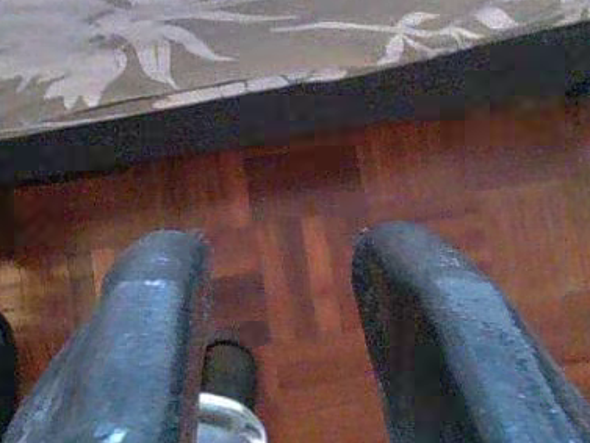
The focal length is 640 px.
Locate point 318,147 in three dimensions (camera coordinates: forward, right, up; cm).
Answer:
(73.9, 2.7, 8.6)

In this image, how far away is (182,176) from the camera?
71.6cm

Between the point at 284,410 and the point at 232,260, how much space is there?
176 mm

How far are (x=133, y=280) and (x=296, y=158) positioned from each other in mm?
668

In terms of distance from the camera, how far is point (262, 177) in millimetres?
728

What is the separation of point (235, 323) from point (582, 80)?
0.478m

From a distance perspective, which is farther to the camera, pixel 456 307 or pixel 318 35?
pixel 318 35

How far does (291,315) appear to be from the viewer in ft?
2.335

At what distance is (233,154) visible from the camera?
2.391 feet

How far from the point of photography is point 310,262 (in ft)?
2.357

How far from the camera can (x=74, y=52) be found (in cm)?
39.5

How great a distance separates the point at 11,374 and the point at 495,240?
563mm

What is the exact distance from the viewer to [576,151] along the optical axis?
2.539 ft

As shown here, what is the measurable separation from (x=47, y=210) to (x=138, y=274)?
674 millimetres

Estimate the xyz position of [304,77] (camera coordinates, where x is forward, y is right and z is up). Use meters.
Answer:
(0.502, 0.007, 0.114)

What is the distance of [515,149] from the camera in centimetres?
76.8

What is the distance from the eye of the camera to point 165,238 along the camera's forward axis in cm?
8.4

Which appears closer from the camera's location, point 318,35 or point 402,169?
point 318,35

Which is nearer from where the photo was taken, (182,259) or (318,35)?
(182,259)

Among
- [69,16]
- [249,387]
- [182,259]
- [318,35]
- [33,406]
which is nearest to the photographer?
[33,406]

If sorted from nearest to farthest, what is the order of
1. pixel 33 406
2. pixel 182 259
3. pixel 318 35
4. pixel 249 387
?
pixel 33 406 → pixel 182 259 → pixel 318 35 → pixel 249 387

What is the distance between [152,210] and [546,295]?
1.538 feet

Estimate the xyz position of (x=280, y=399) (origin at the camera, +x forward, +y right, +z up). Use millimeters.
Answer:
(703, -16, -199)
